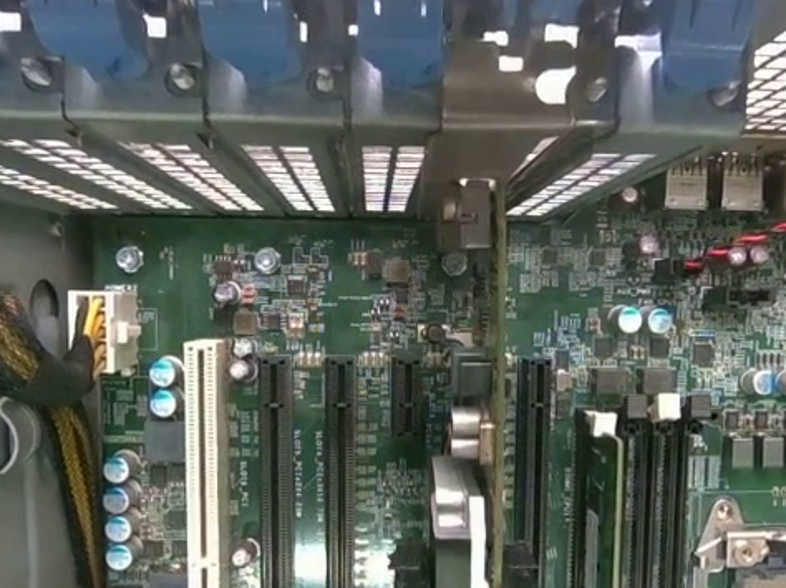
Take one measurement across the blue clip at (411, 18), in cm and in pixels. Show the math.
Physical size ≈ 1.1 cm
Edges: (357, 18), (443, 18)
Apparent size = 443 - 357 = 86 px
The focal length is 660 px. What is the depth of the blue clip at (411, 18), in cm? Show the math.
Depth = focal length × physical size / apparent size = 660 × 1.1 / 86 = 8.4 cm
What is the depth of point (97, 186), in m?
0.151
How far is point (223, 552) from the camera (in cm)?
20.0
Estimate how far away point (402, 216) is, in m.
0.199
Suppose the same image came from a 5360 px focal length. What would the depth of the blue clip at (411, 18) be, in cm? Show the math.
Depth = focal length × physical size / apparent size = 5360 × 1.1 / 86 = 68.6 cm
